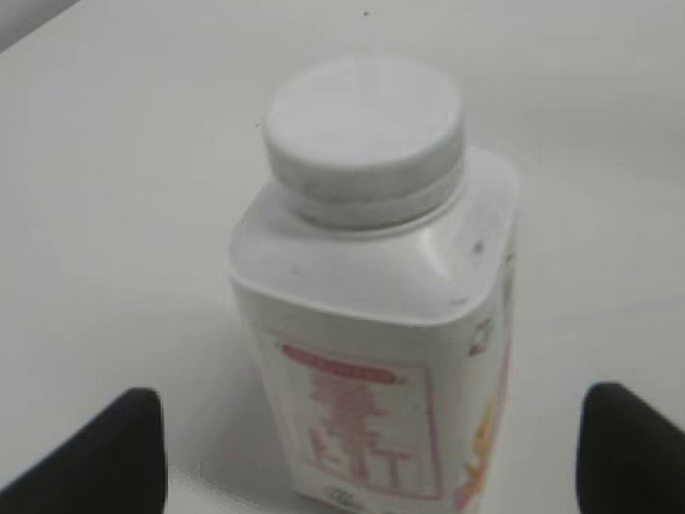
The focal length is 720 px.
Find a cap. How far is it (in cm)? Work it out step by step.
Pixel: (362, 130)
Edges: (265, 140), (463, 140)
Apparent size = 463 - 265 = 198 px
True size ≈ 3.6 cm
Distance = focal length × true size / apparent size = 720 × 3.6 / 198 = 13.1 cm
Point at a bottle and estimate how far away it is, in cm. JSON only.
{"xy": [373, 251], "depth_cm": 13.3}
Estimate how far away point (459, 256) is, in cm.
13.7
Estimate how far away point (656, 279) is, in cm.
25.7
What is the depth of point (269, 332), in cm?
15.1
